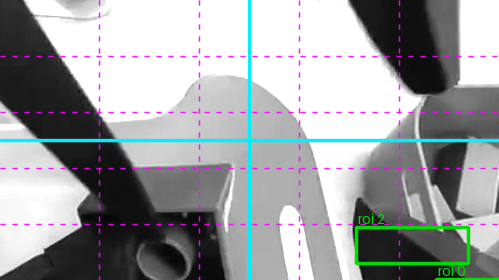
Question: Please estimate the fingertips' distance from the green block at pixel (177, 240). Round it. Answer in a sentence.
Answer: The distance from the fingertips to the green block at pixel (177, 240) is 2 cm.

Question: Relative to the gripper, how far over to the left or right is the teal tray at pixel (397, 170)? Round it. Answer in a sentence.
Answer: Relative to the jaws, the side-to-side position of the teal tray at pixel (397, 170) is 11 cm right.

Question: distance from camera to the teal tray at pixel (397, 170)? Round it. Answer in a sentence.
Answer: Seen from the camera, the teal tray at pixel (397, 170) lies at a depth of 27 cm.

